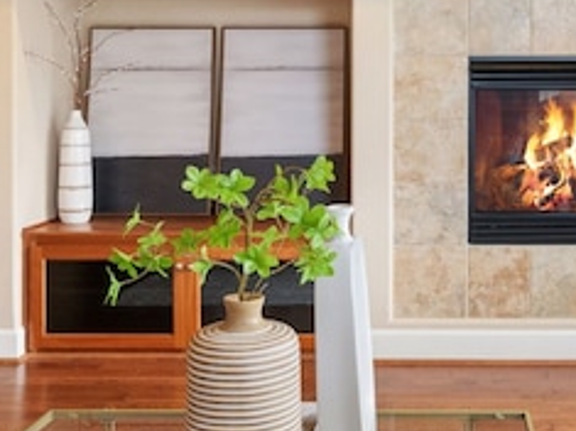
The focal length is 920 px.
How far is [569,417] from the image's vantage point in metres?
3.21

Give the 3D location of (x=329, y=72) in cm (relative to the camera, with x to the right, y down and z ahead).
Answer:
(19, -67, 423)

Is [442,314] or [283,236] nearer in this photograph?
[283,236]

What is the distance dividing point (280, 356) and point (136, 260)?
0.34m

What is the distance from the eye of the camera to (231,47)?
4318 mm

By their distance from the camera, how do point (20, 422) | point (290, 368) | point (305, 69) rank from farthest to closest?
point (305, 69), point (20, 422), point (290, 368)

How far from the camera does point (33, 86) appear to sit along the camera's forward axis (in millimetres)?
4204

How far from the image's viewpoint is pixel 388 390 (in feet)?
11.8

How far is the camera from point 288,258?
386cm

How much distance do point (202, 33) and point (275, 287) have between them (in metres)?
1.25

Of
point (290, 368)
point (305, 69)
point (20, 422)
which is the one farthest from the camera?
point (305, 69)

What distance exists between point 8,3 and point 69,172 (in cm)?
78

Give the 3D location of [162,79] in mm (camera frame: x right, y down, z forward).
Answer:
(-574, -643, 4375)

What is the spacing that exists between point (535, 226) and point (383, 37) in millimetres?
1027

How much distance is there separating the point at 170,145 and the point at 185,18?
0.61 metres

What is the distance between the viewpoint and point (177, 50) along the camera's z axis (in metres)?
4.37

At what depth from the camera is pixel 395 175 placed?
12.6 feet

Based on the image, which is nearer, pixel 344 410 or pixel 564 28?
pixel 344 410

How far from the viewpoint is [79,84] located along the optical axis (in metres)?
4.44

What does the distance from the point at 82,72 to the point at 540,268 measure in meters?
2.29

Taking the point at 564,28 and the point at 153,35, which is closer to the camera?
the point at 564,28

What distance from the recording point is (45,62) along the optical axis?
430 cm

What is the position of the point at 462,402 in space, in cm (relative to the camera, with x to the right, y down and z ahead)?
(65, 69, 343)
